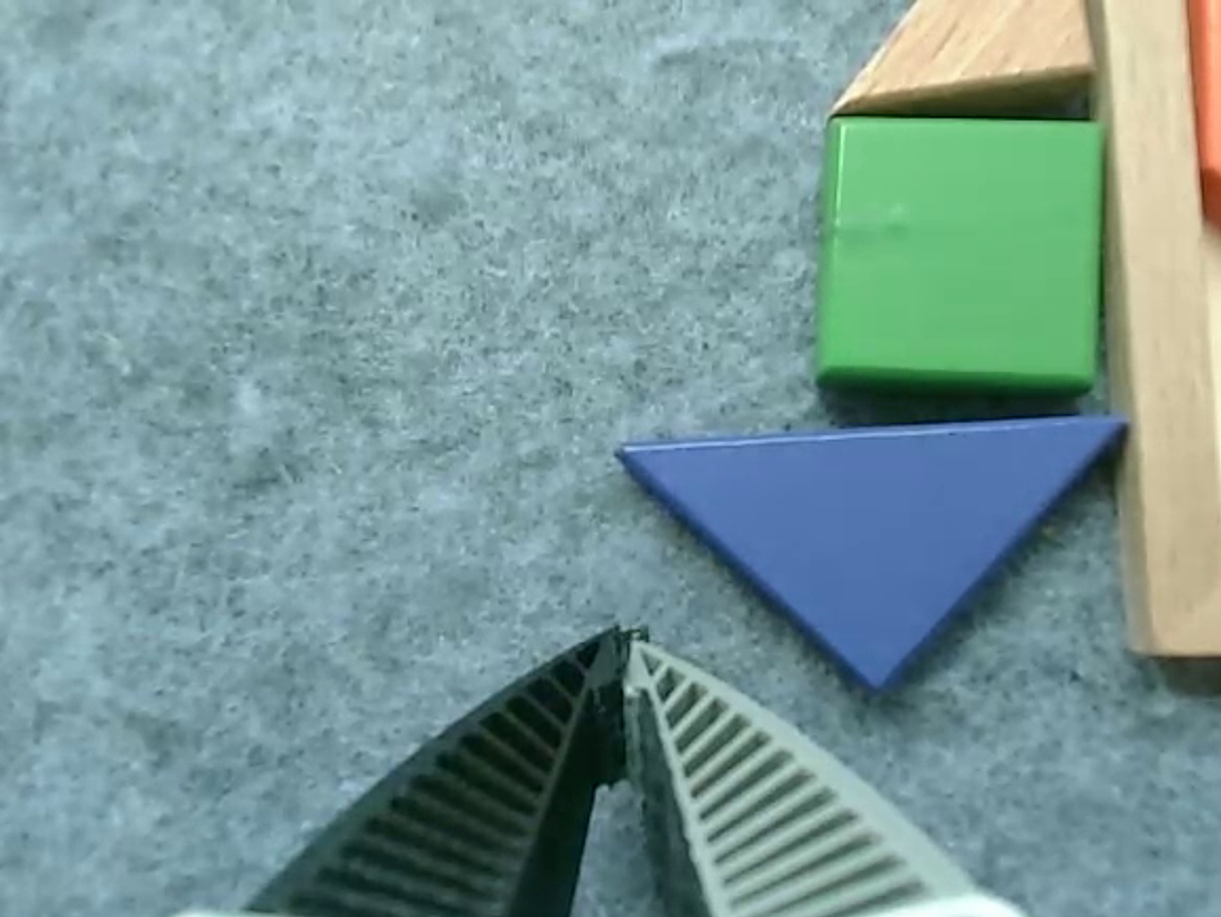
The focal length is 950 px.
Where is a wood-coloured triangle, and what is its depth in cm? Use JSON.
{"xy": [983, 62], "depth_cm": 11.9}
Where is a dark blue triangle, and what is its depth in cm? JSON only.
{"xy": [886, 516], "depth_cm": 11.6}
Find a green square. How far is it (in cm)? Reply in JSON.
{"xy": [962, 250], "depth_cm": 11.7}
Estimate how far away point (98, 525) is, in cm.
13.3
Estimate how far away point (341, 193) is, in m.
0.134
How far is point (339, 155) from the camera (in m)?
0.134
